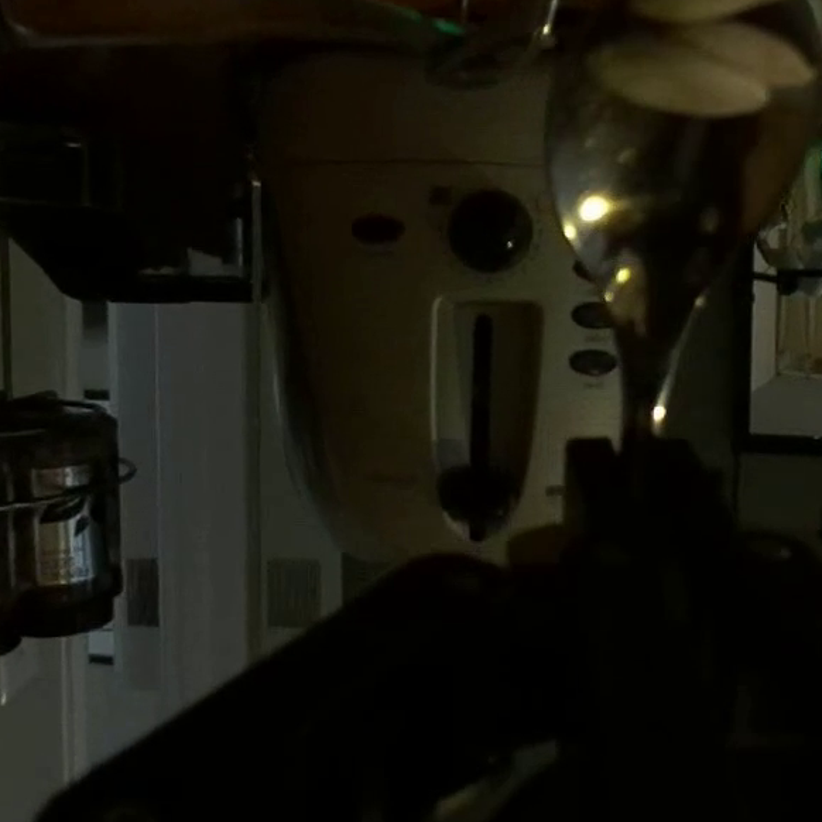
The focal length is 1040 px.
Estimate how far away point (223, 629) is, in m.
1.759
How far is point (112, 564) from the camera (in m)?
0.474
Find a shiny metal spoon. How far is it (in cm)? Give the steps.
Position in the image: (689, 75)
Endpoints: (548, 113), (760, 228)
Size in pixels = sqrt((760 - 548)^2 + (228 - 113)^2) = 241 px
Real size ≈ 3.2 cm
Distance = focal length * real size / size in pixels = 1040 * 3.2 / 241 = 13.8 cm
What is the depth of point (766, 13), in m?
0.127
